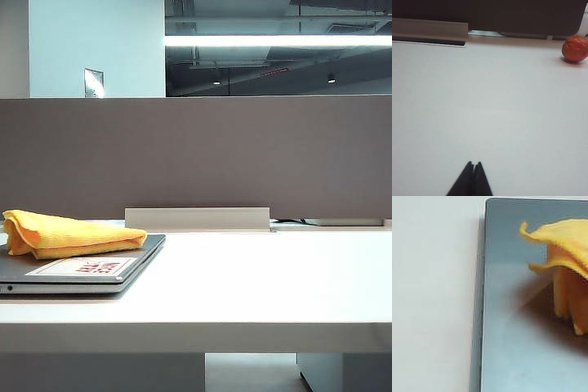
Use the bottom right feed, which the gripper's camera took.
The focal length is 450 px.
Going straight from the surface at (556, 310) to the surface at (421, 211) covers 25 centimetres.
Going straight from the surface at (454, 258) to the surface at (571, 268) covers 16 centimetres.
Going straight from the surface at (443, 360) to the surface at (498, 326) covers 4 centimetres.
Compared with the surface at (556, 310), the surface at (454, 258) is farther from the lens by 10 centimetres.
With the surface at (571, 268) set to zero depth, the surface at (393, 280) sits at 10 centimetres.
